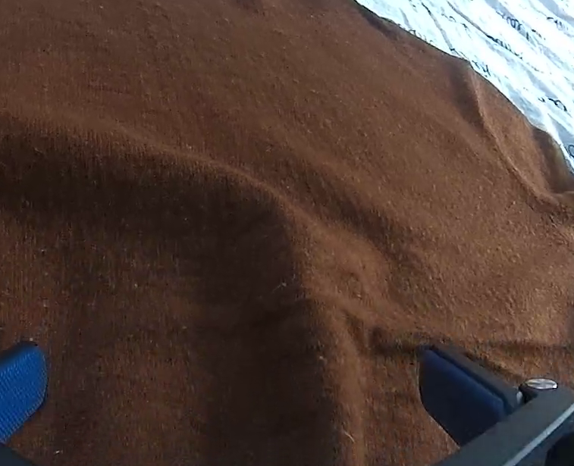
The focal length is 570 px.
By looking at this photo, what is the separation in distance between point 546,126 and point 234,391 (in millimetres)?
346

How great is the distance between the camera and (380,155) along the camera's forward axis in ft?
0.905

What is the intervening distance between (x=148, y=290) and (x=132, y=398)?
36 millimetres

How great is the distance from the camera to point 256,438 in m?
0.158

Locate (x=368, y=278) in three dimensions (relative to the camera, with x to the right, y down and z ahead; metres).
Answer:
(0.032, 0.018, 0.219)

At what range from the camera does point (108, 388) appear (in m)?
0.150

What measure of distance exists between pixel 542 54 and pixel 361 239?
0.405 metres

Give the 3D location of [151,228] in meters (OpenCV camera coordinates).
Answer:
(-0.045, -0.001, 0.185)

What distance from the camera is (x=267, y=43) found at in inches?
11.26

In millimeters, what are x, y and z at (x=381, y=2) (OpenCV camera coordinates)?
(74, -173, 400)

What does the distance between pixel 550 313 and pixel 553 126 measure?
0.209m

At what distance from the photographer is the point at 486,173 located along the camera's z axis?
0.312 metres

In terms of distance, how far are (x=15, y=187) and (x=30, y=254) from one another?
0.025 meters

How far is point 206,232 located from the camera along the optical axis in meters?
0.192

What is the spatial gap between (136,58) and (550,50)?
46.0 cm

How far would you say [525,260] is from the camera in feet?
0.915

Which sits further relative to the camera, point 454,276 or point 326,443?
point 454,276

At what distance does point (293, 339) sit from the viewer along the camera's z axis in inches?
6.74

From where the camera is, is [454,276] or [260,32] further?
[260,32]

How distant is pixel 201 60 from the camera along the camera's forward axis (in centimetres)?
25.4

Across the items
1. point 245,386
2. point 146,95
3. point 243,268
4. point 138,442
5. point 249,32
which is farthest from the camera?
point 249,32

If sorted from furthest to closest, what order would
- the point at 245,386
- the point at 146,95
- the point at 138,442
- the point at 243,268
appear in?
the point at 146,95 > the point at 243,268 > the point at 245,386 > the point at 138,442

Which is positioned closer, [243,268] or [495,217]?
[243,268]
